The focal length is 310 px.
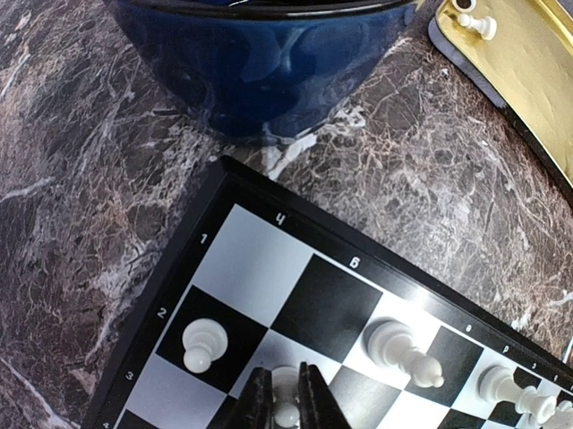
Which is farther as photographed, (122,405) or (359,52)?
(122,405)

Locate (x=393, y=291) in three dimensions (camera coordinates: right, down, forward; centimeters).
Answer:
(4.4, 2.9, 10.9)

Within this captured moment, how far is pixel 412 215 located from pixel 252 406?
0.104 meters

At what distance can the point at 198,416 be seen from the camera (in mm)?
100

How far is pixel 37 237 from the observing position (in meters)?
0.116

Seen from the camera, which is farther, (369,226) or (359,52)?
(369,226)

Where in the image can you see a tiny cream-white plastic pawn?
[287,414]

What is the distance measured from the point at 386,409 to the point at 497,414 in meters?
0.073

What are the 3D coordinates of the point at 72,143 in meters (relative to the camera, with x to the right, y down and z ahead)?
(-0.098, -0.035, 0.121)

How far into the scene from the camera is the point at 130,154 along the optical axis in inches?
4.85

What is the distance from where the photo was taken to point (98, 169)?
0.122 m

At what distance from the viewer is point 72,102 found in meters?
0.123

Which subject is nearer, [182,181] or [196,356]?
[196,356]

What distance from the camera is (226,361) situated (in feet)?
0.338

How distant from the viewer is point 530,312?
13.1 centimetres

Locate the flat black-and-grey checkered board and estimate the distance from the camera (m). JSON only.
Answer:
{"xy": [252, 261], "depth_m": 0.107}

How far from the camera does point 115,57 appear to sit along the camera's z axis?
4.98 inches

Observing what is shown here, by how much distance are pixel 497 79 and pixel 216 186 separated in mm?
172

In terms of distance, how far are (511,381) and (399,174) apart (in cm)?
11.2
